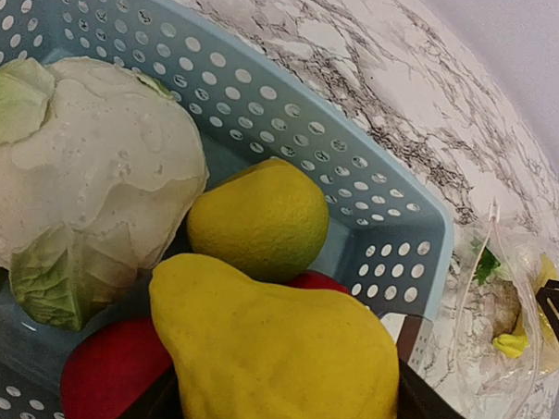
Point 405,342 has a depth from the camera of 0.145 meters.
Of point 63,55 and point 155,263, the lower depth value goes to point 155,263.
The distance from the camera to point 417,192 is 0.160 meters.
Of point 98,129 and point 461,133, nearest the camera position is point 98,129.
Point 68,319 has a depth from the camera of 0.102 meters.
